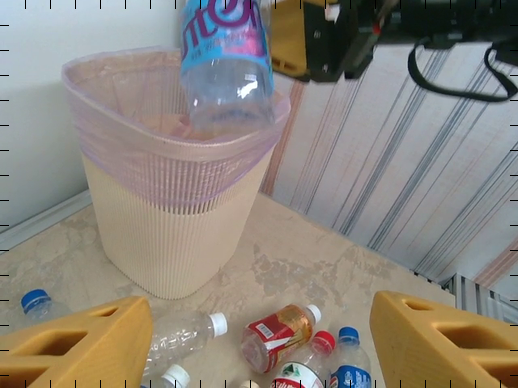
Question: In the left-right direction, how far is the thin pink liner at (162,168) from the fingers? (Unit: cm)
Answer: 9.8cm left

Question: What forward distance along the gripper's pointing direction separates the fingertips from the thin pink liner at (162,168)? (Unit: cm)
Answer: 22.9cm

